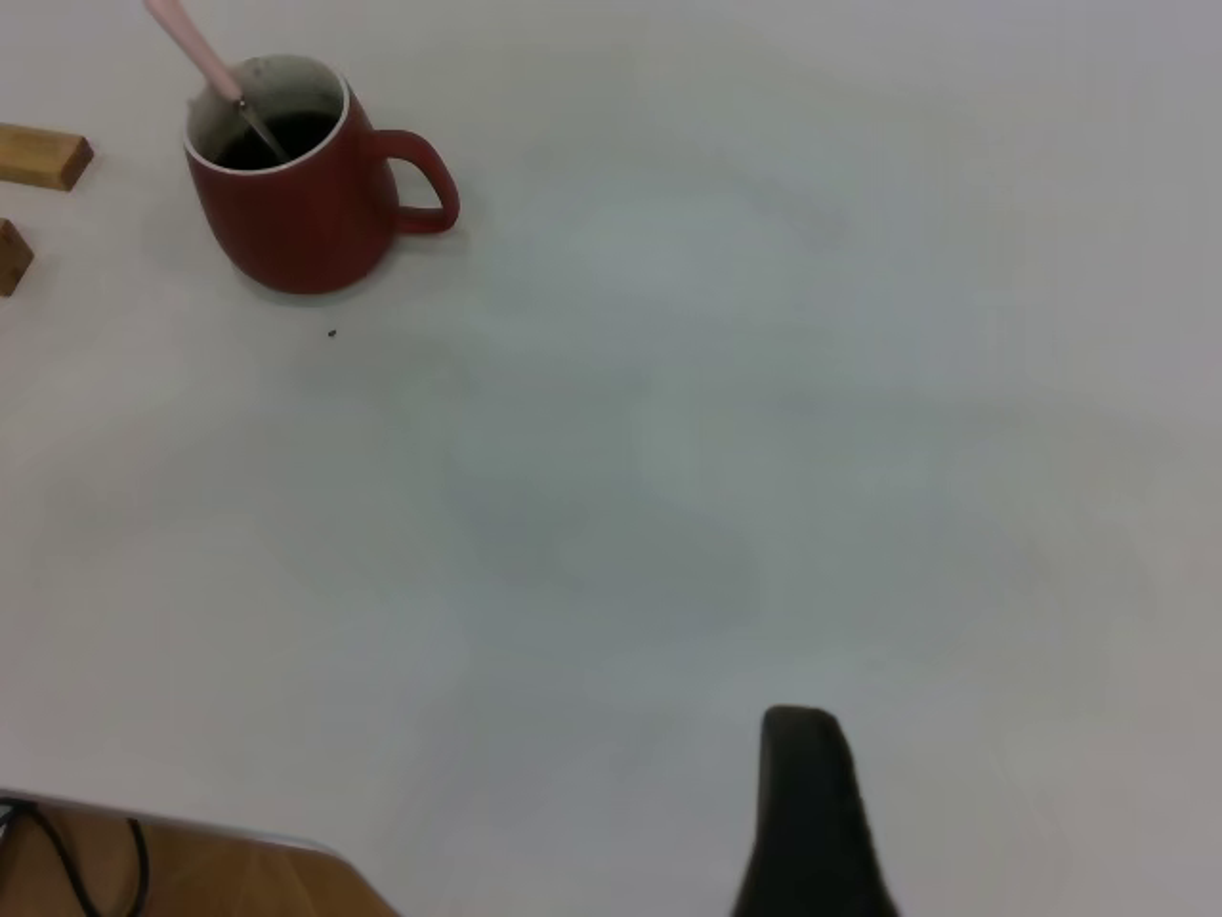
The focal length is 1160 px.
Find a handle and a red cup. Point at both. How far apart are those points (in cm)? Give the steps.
Handle: pixel (388, 144), depth ~ 56.2 cm
Red cup: pixel (308, 224), depth ~ 55.9 cm
Difference across the image ~ 5.5 cm
Depth difference = 56.2 - 55.9 = 0.3 cm
Total distance = sqrt(difference across the image**2 + depth difference**2) = sqrt(5.5**2 + 0.3**2) = 5.5 cm
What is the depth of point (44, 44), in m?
0.71
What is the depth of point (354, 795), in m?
0.47
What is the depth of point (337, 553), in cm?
53.0
